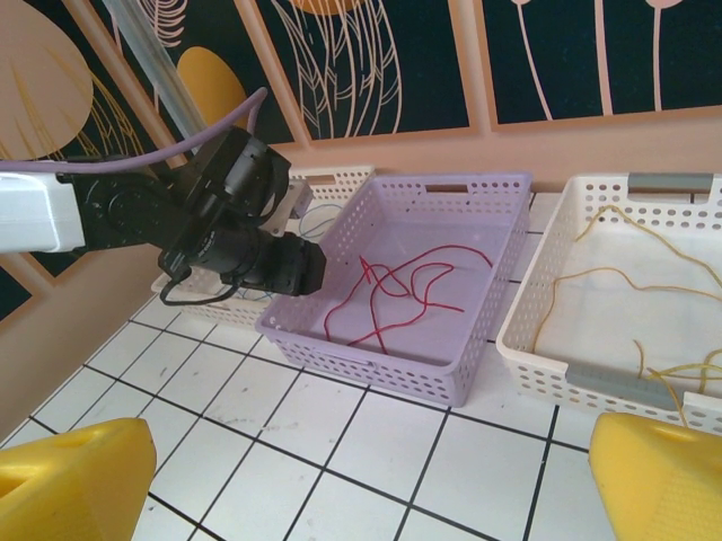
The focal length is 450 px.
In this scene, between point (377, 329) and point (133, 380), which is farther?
point (133, 380)

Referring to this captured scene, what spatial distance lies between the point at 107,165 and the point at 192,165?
71 mm

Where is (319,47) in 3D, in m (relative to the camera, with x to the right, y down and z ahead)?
(-0.065, -0.360, 0.701)

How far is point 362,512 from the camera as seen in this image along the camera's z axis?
0.413 meters

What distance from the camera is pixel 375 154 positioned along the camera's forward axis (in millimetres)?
797

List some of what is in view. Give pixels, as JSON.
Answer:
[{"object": "yellow-tan cable", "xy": [615, 269]}]

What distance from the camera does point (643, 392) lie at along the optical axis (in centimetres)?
33.4

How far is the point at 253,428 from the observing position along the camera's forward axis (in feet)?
1.723

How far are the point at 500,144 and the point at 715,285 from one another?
338mm

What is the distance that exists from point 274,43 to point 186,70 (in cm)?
23.6

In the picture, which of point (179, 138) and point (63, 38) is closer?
point (63, 38)

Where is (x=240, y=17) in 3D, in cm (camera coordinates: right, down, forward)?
(-19.7, -42.4, 72.6)

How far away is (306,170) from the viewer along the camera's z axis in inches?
32.73

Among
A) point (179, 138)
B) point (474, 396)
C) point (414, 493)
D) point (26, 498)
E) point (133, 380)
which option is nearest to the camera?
point (26, 498)

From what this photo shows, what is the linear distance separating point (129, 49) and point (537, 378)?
895 millimetres

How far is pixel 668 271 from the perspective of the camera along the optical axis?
0.499m

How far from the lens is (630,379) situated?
1.133 feet

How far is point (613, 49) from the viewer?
528 mm
